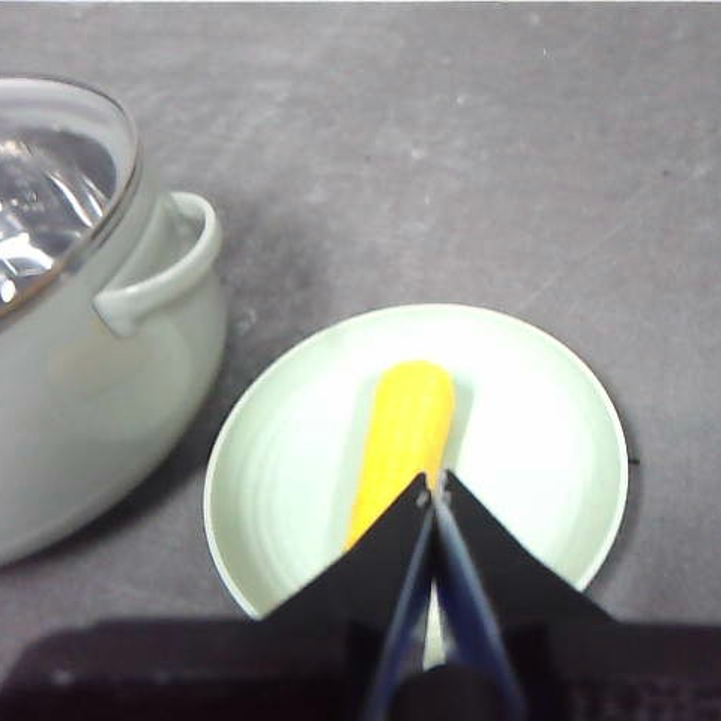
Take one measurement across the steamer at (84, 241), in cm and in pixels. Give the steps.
Physical span ~ 22.7 cm
Endpoints: (84, 86), (84, 524)
Span in pixels = 524 - 86 = 438 px
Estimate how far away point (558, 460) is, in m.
0.340
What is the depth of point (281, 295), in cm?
45.1
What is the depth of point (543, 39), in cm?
64.5
